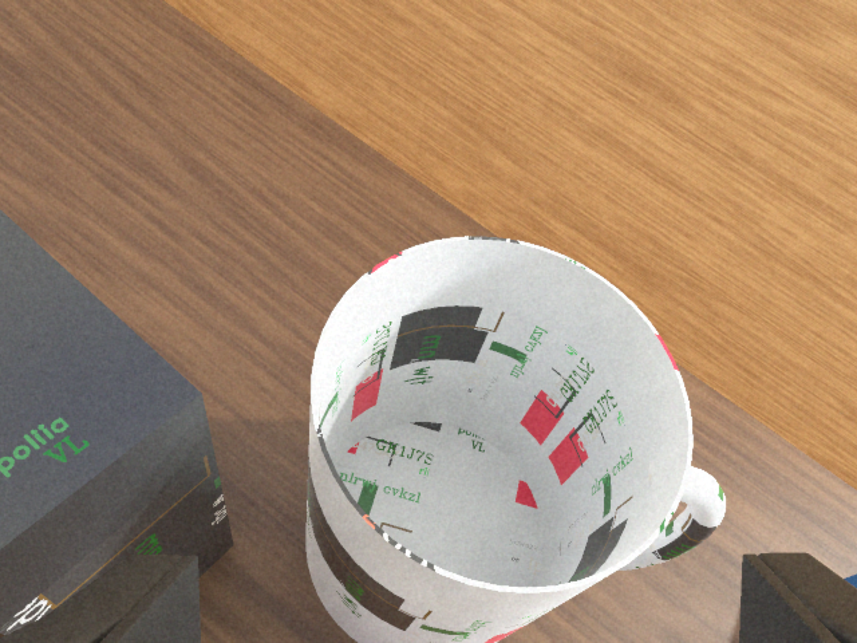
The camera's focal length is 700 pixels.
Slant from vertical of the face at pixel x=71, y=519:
0°
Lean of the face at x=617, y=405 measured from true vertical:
1°
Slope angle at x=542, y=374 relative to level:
89°
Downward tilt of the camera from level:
56°
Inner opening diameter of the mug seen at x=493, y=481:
9.1 centimeters
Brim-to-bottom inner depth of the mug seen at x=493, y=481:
11.5 centimeters
